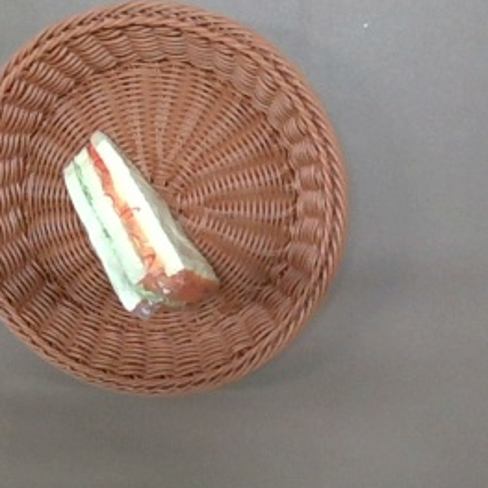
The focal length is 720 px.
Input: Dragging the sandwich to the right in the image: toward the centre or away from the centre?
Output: Toward the centre.
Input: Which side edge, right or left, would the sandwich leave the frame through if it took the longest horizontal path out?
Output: Right.
